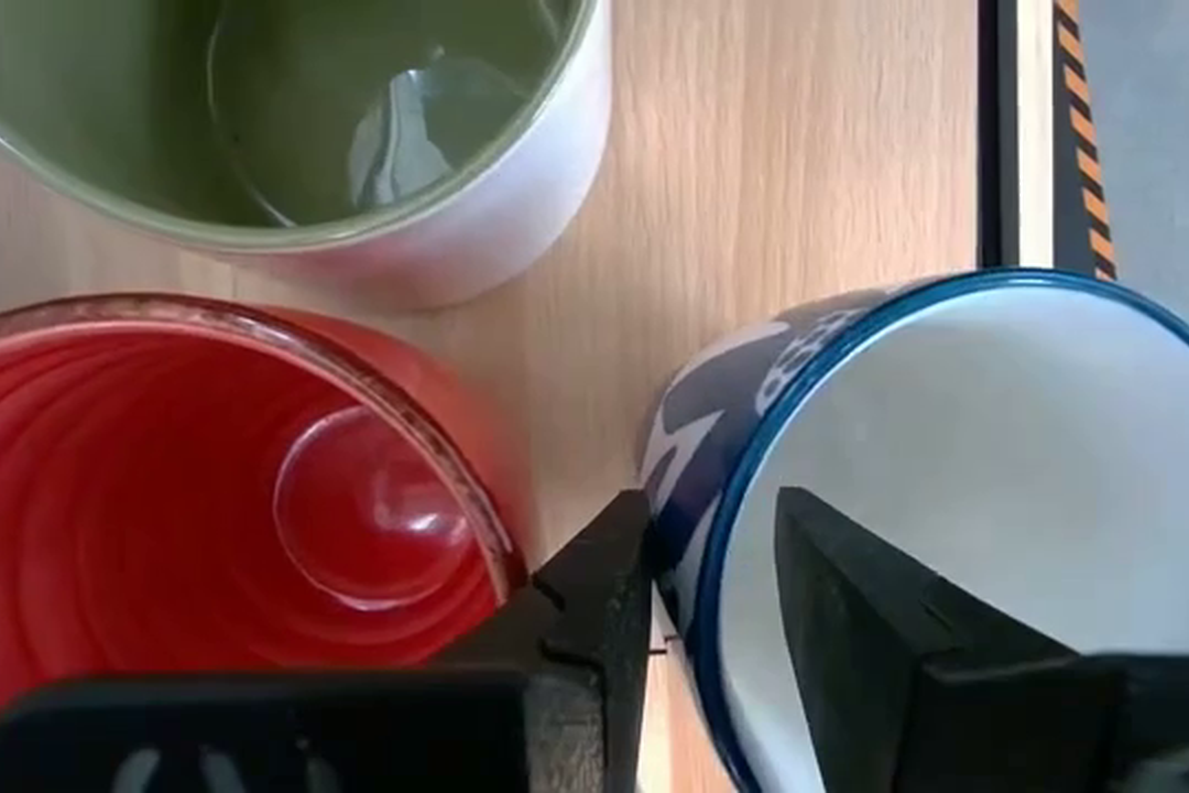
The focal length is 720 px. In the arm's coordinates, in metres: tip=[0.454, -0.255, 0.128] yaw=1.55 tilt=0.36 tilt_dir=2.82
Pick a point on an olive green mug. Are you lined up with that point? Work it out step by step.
Olive green mug: pixel (346, 142)
Going straight down, the gripper lands at: (646, 454)
Gap right in the image ~ -0.084 m
Gap up in the image ~ 0.086 m
Image right, in the arm's axes = (cos(yaw), sin(yaw)) = (cos(1.55), sin(1.55)) = (0.021, 1.000)
Image up, in the arm's axes = (-sin(yaw), cos(yaw)) = (-1.000, 0.021)
Move = gap right * image right + gap up * image up = -0.084 * (0.021, 1.000) + 0.086 * (-1.000, 0.021) = (-0.088, -0.082) m
Goal = tip + move = (0.454, -0.255) + (-0.088, -0.082) = (0.366, -0.337) m
Distance to move = sqrt((-0.088)**2 + (-0.082)**2) = 0.120 m
Lined up (within 0.02 m)? 0.120 >= 0.02, so no
